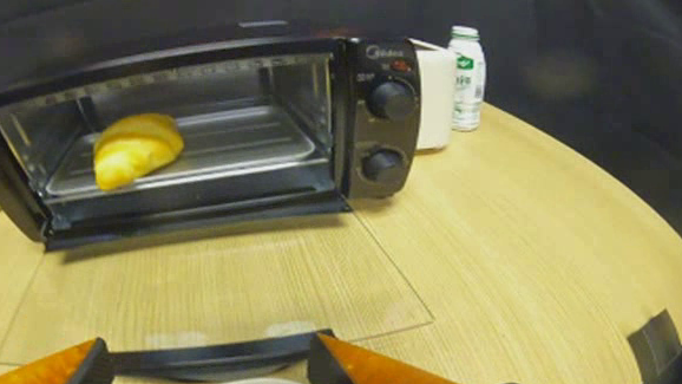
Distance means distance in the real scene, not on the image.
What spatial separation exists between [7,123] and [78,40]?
0.641 m

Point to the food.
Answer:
(136, 149)

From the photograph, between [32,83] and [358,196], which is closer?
[32,83]

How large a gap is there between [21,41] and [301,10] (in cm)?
76.8

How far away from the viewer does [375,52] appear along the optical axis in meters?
0.285

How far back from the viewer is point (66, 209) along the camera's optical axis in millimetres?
255

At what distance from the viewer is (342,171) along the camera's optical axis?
0.351 metres

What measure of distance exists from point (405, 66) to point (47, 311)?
399 mm

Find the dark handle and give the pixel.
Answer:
(215, 355)

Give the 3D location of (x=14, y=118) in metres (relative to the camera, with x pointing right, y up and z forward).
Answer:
(-0.285, 0.079, 0.196)

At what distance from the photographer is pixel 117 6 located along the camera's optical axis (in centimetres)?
61.8

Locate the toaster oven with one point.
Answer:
(197,134)

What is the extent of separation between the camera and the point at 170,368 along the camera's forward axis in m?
0.184

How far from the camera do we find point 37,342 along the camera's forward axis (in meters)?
0.165

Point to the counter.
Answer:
(539,246)

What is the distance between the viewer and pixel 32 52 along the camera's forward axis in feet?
1.803

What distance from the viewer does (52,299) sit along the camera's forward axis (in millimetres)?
205

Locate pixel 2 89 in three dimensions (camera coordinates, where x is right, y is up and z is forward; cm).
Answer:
(-25.2, 9.5, 15.7)

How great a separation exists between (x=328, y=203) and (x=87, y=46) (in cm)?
76.6

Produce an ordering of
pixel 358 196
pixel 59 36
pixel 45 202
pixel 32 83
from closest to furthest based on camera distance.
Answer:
pixel 32 83 < pixel 45 202 < pixel 358 196 < pixel 59 36
